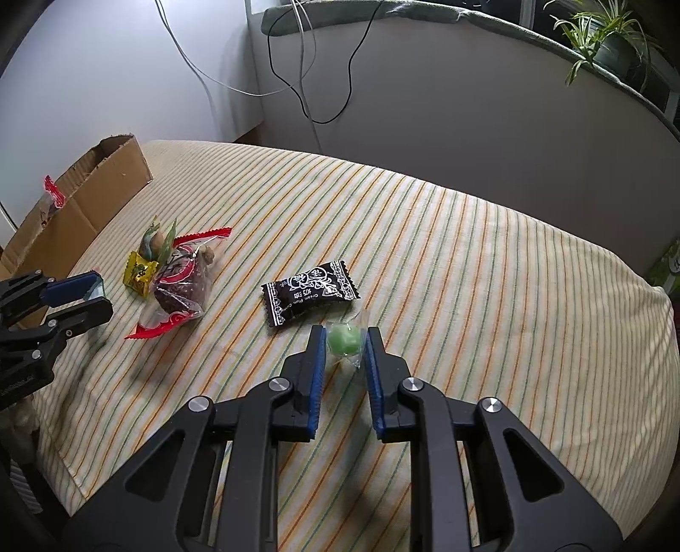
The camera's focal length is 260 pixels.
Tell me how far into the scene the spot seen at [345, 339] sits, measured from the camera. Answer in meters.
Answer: I'd estimate 0.121m.
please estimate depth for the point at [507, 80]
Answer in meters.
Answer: It's about 0.298m away.
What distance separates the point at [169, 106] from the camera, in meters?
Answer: Maybe 0.351m.
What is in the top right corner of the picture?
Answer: It is a potted plant with long, thin leaves.
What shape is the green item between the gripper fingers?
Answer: It is round, like a small ball.
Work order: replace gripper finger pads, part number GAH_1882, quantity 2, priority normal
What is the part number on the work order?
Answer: The part number is GAH_1882.
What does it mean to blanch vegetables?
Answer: Boil briefly, then chill in ice water
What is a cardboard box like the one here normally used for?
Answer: Storing or carrying things
